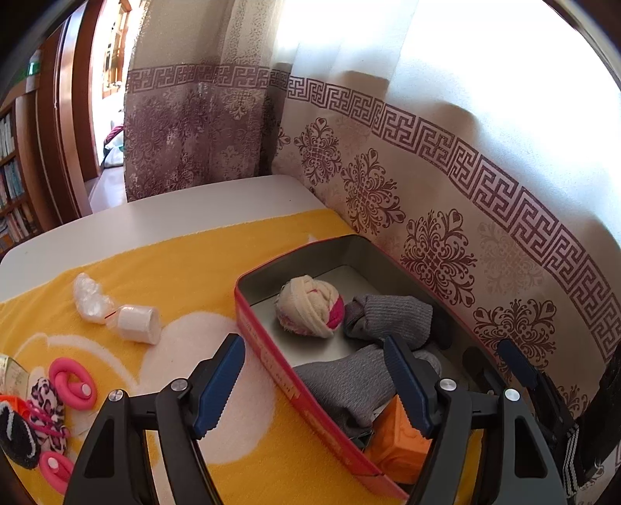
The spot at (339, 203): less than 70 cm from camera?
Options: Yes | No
Yes
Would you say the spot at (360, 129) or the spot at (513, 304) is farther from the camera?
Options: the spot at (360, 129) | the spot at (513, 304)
the spot at (360, 129)
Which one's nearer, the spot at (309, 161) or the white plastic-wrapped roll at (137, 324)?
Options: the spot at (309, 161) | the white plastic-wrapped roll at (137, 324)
the white plastic-wrapped roll at (137, 324)
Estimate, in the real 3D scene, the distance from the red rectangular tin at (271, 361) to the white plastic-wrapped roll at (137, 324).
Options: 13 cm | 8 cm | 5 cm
13 cm
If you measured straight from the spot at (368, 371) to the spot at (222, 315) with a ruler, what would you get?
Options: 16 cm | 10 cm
16 cm
